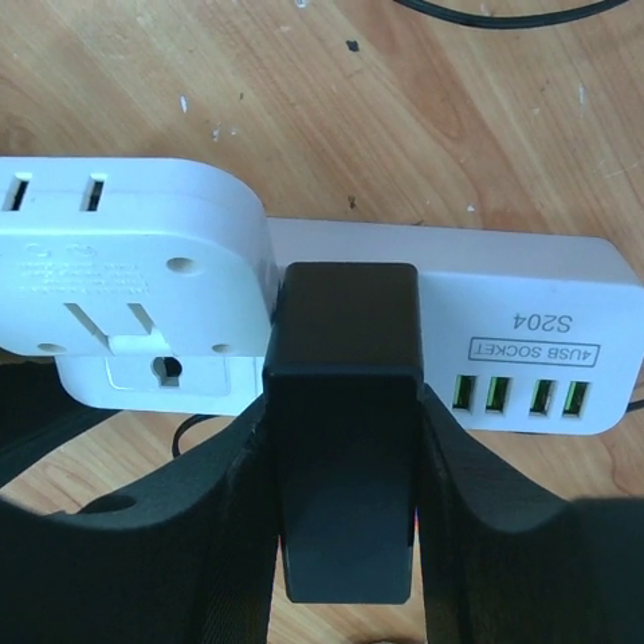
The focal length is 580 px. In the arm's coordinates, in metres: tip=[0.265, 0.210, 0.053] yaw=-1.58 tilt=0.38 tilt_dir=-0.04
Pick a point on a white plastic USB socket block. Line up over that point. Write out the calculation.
White plastic USB socket block: pixel (78, 254)
Going straight down, the gripper lands at: (352, 394)
Gap right in the picture ~ -0.045 m
Gap up in the picture ~ 0.050 m
Picture right, in the arm's axes = (cos(yaw), sin(yaw)) = (cos(-1.58), sin(-1.58)) = (-0.009, -1.000)
Picture up, in the arm's axes = (-sin(yaw), cos(yaw)) = (1.000, -0.009)
Move = gap right * picture right + gap up * picture up = -0.045 * (-0.009, -1.000) + 0.050 * (1.000, -0.009) = (0.050, 0.045) m
Target = tip + move = (0.265, 0.210) + (0.050, 0.045) = (0.315, 0.255) m
Distance to move = sqrt(0.050**2 + 0.045**2) = 0.067 m
Lined up already (within 0.02 m)? 0.067 >= 0.02, so no
